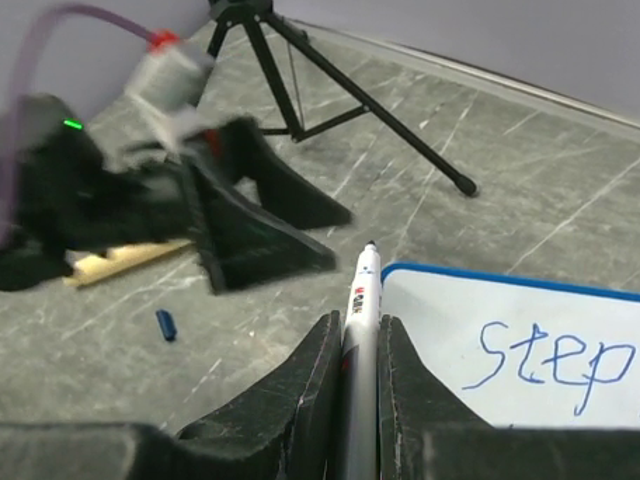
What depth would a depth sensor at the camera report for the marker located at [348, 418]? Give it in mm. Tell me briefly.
It's roughly 104 millimeters from the lens.
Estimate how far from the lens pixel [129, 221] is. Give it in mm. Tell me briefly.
Pixel [129, 221] sits about 409 millimeters away.
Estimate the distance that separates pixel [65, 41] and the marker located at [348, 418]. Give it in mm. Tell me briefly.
Approximately 965 millimeters.
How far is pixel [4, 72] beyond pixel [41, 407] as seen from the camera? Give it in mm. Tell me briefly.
It's 223 millimeters deeper.
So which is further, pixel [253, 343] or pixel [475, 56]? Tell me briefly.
My answer is pixel [475, 56].
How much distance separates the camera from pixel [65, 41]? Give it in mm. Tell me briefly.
It's roughly 914 millimeters from the lens.
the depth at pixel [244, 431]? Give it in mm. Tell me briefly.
Somewhere near 76 millimeters.
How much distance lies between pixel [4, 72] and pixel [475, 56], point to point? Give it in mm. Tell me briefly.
~687 millimeters
